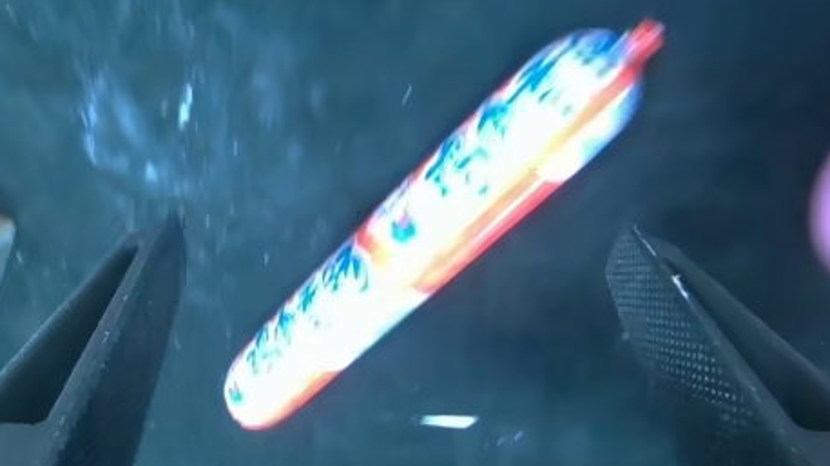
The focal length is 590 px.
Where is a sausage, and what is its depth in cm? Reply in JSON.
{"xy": [439, 220], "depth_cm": 14.9}
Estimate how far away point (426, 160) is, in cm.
16.8
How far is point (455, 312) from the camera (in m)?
0.198
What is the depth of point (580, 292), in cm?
18.7
